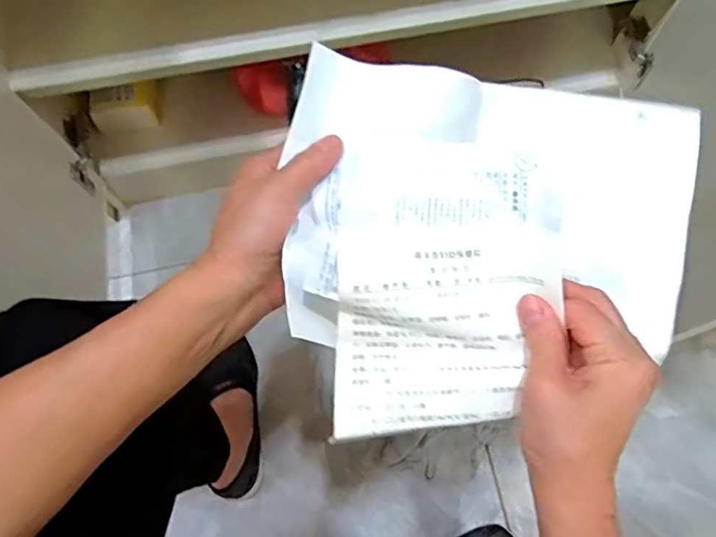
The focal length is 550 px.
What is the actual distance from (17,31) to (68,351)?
0.491 metres

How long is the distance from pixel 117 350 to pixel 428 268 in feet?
0.594

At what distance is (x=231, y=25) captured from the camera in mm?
773

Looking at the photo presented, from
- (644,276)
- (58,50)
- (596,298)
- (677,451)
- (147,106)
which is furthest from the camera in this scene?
(147,106)

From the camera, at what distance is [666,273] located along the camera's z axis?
0.353 metres

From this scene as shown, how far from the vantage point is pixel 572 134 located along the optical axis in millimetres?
376

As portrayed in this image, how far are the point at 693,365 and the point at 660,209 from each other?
1.882ft

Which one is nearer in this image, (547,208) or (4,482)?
(4,482)

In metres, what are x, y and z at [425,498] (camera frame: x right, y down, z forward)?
(0.098, 0.328, 0.782)

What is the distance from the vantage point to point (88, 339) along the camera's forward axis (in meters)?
0.331

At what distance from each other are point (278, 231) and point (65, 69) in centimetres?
48.7

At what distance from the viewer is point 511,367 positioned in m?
0.322

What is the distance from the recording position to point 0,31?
634 mm

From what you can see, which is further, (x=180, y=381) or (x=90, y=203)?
(x=90, y=203)

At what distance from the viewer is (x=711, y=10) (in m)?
0.655

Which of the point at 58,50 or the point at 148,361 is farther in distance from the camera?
the point at 58,50

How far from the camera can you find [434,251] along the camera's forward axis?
0.317 meters

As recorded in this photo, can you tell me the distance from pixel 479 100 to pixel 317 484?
608 millimetres

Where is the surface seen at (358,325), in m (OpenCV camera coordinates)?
(0.001, 0.033, 0.322)

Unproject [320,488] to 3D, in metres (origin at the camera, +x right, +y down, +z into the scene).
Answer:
(-0.053, 0.313, 0.792)

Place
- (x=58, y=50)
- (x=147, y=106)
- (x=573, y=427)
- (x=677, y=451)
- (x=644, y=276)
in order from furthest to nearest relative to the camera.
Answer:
(x=147, y=106) → (x=677, y=451) → (x=58, y=50) → (x=644, y=276) → (x=573, y=427)

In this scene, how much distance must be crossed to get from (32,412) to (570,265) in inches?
13.21

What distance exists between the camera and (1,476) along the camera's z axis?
0.301 m
